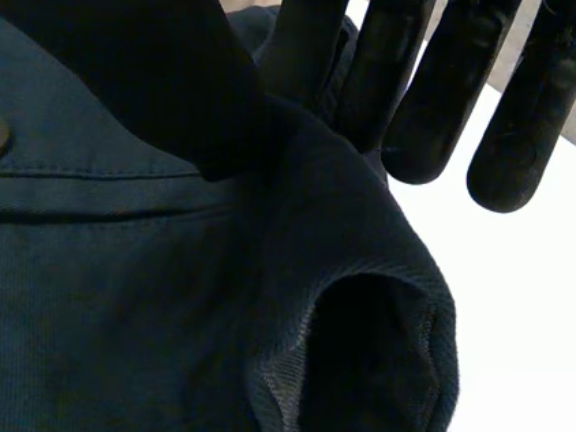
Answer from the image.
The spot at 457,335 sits 27 cm from the camera.
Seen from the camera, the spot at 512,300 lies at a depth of 31 cm.
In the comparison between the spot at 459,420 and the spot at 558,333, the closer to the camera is the spot at 459,420.
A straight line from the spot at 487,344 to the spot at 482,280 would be 5 cm long.
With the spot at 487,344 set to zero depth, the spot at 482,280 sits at 4 cm.
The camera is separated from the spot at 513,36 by 65 cm.
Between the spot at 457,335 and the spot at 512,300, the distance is 6 cm.
